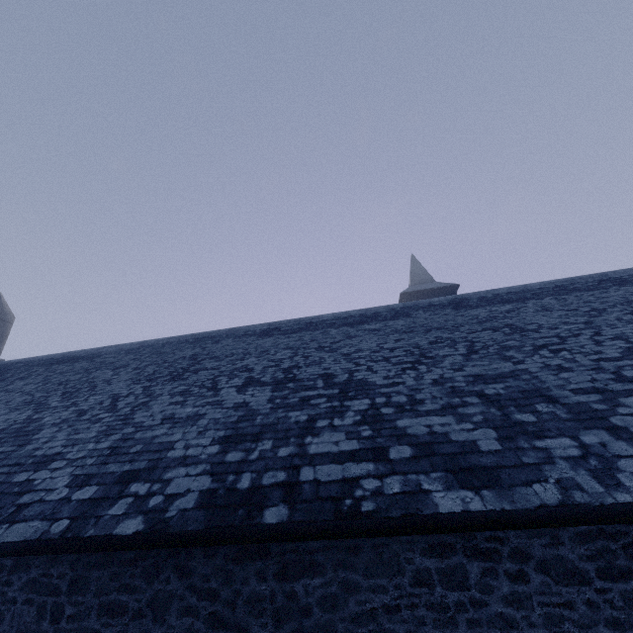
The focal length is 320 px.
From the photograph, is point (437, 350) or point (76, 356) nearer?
point (437, 350)

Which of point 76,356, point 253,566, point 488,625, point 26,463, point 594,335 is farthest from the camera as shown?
point 76,356

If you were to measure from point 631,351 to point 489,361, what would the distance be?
2.53 metres

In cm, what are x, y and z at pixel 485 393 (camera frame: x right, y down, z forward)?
(310, 141, 582)

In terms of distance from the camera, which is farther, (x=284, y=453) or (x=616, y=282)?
(x=616, y=282)

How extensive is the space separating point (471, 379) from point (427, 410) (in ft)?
4.85

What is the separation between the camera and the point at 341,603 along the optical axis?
3574 mm

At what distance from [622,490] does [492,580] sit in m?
1.76

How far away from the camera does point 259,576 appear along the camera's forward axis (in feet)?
12.6

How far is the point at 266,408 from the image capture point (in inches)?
257

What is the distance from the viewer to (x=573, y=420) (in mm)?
4707

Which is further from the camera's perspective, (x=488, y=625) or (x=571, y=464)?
(x=571, y=464)

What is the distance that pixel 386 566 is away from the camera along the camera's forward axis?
3646 millimetres

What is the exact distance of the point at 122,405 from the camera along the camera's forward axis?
7879 mm

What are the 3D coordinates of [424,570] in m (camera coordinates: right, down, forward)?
(1.22, 2.86, 3.57)

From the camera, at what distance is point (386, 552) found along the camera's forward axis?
3.70 metres

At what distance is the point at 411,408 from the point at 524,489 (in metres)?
2.12

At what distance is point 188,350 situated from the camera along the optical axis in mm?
11602

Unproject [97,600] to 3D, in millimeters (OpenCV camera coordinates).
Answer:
(-2788, 3618, 4027)

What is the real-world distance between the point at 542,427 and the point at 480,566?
224cm

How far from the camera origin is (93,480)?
5.34 meters

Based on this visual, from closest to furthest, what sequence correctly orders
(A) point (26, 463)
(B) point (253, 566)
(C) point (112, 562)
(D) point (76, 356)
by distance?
(B) point (253, 566), (C) point (112, 562), (A) point (26, 463), (D) point (76, 356)

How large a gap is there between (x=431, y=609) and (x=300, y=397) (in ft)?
13.1
